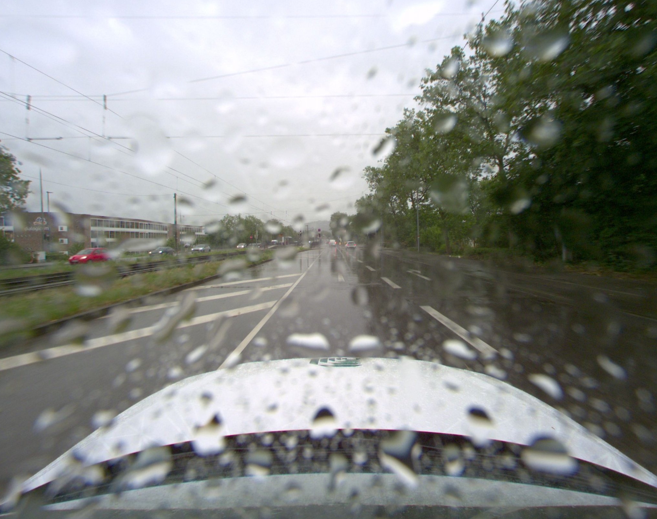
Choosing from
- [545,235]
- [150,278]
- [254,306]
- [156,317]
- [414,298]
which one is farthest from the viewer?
[545,235]

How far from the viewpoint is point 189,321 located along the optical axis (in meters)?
6.16

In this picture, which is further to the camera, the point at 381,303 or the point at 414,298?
the point at 414,298

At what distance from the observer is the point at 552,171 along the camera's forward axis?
1169 centimetres

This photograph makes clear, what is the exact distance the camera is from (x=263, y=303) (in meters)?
7.77

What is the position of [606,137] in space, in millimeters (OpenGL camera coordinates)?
(6834, 2964, -7438)

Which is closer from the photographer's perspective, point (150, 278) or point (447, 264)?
point (150, 278)

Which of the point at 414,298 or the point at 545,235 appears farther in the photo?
the point at 545,235

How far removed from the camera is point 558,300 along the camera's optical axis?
7.86 m

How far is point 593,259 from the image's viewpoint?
11566 mm

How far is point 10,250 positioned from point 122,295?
32962 millimetres

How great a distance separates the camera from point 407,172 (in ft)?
85.8

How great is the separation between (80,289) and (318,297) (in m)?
6.44

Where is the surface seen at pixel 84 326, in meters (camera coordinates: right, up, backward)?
(-4.60, -1.23, -6.02)

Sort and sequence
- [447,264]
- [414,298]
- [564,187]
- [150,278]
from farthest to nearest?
[447,264]
[564,187]
[150,278]
[414,298]

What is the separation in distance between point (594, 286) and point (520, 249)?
28.2 feet

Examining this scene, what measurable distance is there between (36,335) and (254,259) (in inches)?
570

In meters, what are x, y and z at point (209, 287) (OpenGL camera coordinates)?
(-4.06, -0.90, -10.79)

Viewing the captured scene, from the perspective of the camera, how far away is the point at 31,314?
18.0ft

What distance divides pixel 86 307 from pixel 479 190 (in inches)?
639

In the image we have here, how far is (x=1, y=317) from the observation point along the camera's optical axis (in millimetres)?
5128

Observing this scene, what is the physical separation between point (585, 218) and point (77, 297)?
1601 cm

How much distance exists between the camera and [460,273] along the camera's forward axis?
45.3ft
